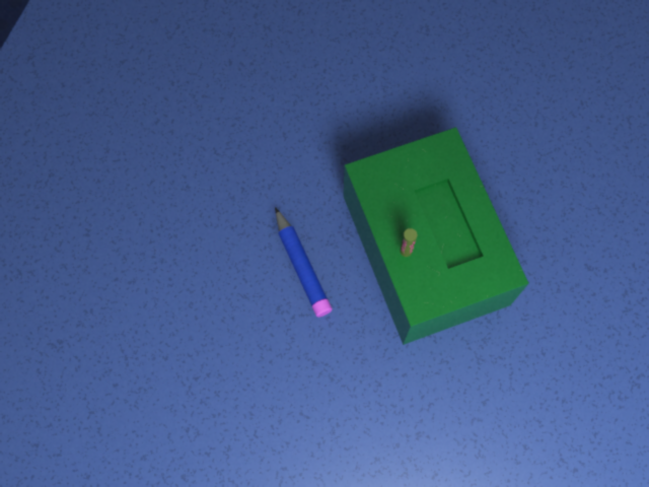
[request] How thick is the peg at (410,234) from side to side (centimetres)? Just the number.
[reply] 1.0
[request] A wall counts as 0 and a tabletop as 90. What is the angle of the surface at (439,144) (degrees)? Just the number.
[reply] 90
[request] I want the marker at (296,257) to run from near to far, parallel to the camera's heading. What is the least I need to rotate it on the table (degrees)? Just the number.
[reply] 23
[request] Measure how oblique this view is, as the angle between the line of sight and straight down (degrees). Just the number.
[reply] 19
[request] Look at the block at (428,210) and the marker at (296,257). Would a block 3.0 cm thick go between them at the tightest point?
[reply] yes
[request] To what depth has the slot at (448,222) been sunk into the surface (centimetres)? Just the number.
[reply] 0.7
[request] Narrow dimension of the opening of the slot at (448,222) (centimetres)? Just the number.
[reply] 3.0
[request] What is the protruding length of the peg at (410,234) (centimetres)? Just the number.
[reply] 3.8
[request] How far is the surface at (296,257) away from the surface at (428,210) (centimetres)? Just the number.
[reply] 11.9
